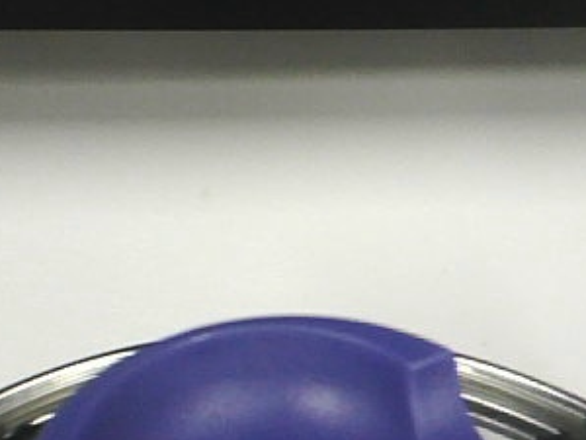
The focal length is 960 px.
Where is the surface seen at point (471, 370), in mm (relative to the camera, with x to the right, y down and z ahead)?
(33, 28, 176)

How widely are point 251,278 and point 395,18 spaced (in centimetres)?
13.6

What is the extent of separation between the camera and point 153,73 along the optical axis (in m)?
0.367

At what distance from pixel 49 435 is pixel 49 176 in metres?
0.279

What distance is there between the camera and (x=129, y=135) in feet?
1.225

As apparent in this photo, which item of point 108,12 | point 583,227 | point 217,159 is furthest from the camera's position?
point 583,227

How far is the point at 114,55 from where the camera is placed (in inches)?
14.27

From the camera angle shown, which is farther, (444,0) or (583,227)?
(583,227)

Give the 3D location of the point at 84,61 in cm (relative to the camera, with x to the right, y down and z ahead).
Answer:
(-7.8, -5.9, 36.1)

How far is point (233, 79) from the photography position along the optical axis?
37.1 cm

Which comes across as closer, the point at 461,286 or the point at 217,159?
the point at 217,159

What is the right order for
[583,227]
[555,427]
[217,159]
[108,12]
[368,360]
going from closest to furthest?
[368,360]
[555,427]
[108,12]
[217,159]
[583,227]

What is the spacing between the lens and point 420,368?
0.114 m

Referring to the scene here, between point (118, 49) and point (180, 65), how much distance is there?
2.4cm

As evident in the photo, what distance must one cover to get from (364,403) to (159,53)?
270 millimetres

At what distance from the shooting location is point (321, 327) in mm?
119

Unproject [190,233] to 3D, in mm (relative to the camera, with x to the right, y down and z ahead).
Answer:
(-42, 6, 390)

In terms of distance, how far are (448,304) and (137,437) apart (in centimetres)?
31.5

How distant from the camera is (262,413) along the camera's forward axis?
11.6 centimetres

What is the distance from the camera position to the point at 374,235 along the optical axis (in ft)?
1.313

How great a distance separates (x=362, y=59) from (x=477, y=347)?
0.138 m

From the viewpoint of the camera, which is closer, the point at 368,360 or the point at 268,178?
the point at 368,360

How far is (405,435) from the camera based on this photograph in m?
0.112
